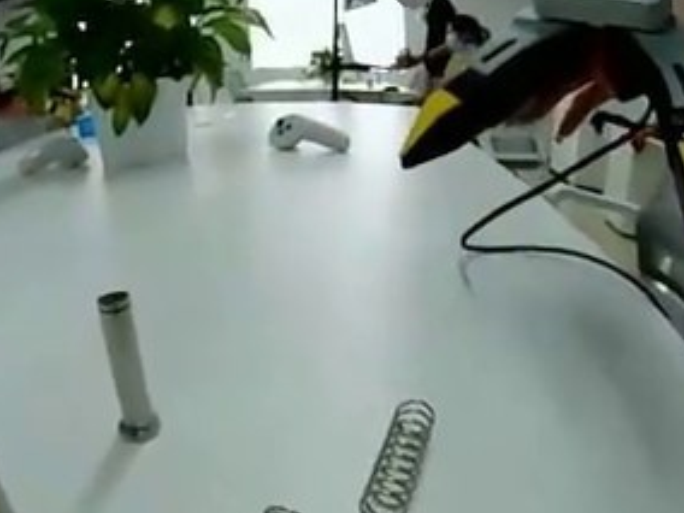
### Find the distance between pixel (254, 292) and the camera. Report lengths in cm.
around 29.7 cm

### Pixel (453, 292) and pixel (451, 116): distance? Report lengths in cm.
around 10.9 cm

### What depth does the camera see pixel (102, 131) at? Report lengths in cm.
around 65.6 cm

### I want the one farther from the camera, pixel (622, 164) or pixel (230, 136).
pixel (622, 164)

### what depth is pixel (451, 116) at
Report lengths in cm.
around 25.7 cm

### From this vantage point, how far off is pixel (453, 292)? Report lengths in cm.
around 30.9 cm

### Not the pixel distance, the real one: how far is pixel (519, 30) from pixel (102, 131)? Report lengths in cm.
around 58.6 cm

